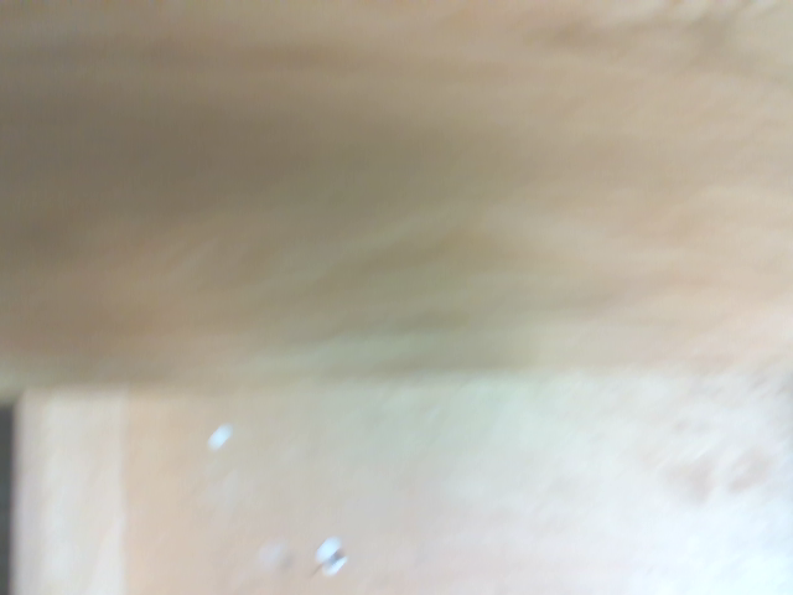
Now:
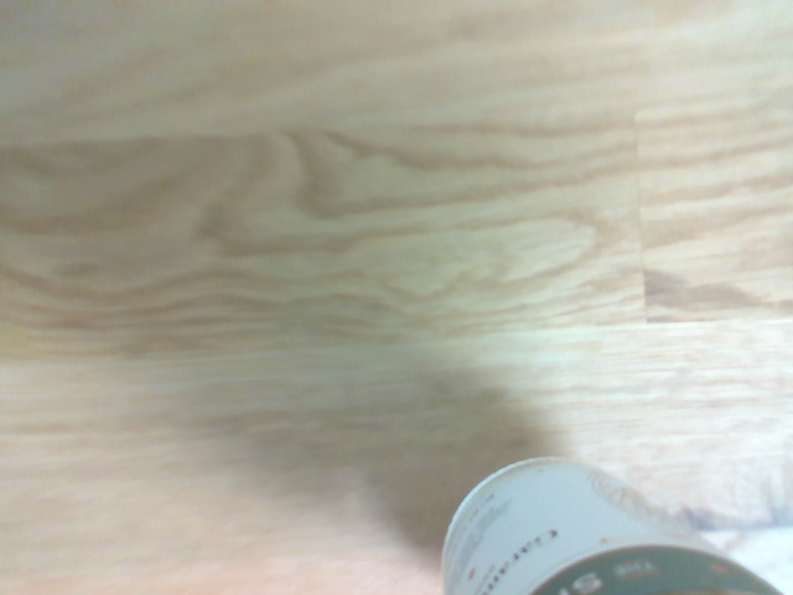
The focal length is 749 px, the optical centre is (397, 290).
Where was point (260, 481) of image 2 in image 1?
out of view
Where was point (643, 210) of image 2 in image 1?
out of view
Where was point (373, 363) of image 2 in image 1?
out of view
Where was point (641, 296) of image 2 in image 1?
out of view
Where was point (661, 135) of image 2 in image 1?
out of view
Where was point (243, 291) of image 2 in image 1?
out of view
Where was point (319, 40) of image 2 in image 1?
out of view
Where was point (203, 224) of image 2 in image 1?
out of view
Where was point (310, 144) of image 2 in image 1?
out of view
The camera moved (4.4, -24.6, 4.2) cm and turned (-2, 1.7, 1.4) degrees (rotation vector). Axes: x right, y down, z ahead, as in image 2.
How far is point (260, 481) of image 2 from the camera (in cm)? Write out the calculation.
In image 1: out of view, so can't triangulate
Depth by eye ~ 17.5 cm
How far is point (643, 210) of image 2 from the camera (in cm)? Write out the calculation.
In image 1: out of view, so can't triangulate
Depth by eye ~ 17.3 cm
